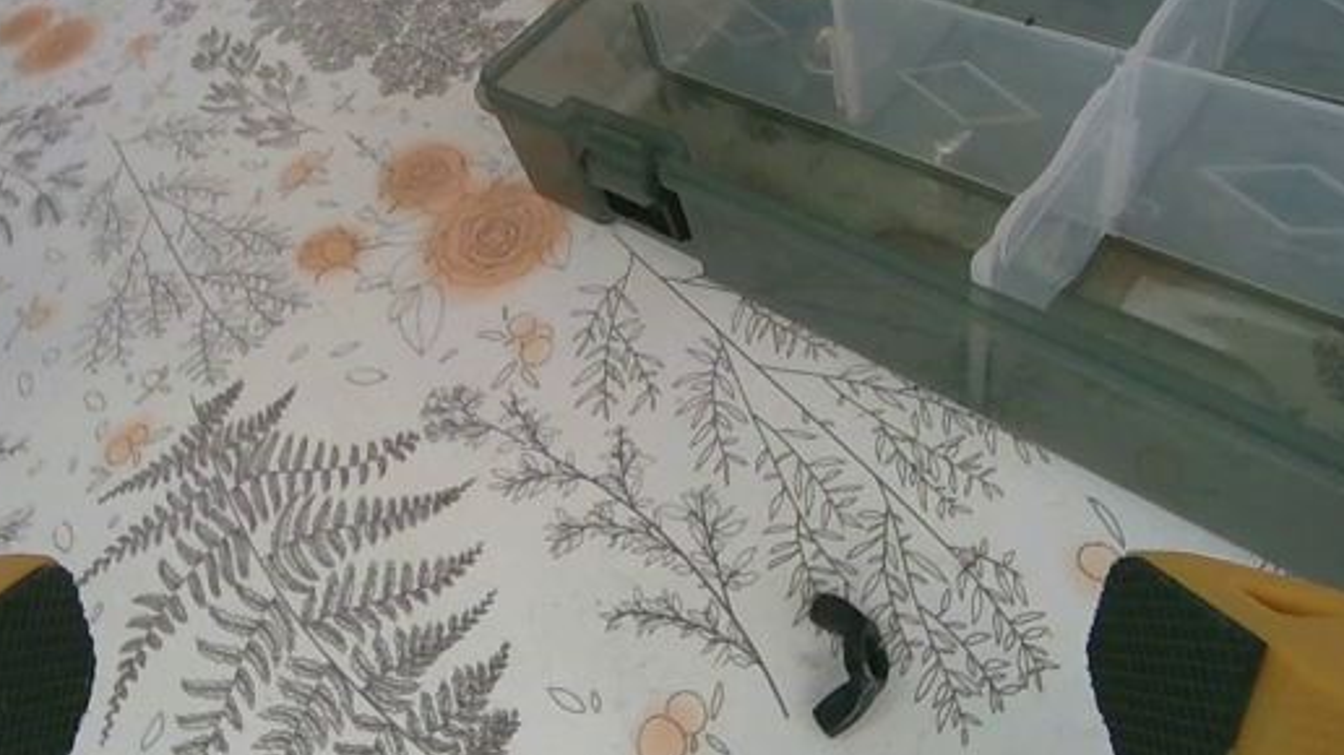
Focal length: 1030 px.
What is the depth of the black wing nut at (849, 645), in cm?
19.1
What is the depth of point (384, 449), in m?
0.270
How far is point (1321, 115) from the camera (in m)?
0.190
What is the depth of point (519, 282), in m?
0.296
